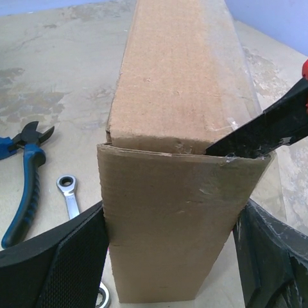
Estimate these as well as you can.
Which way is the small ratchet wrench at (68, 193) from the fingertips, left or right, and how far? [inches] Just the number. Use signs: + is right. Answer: -4.5
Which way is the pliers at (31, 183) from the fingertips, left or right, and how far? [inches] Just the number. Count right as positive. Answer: -5.6
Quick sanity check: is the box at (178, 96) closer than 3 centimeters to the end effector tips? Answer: Nope.
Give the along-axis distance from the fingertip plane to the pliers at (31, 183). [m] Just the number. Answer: 0.073
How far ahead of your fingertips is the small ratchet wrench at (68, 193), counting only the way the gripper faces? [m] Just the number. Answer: 0.075
